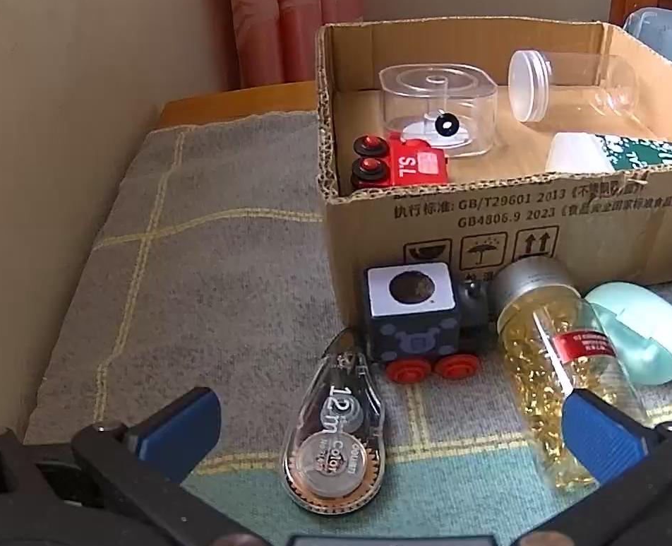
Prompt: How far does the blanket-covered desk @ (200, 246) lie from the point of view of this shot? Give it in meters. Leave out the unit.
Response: 0.300

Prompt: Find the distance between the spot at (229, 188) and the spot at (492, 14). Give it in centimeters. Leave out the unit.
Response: 125.0

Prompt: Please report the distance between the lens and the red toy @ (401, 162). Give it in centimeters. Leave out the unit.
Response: 26.9

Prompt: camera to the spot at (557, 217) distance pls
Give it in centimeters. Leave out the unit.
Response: 20.7

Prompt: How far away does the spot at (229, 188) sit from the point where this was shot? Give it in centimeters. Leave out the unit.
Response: 33.9

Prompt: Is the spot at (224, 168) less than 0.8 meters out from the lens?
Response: Yes

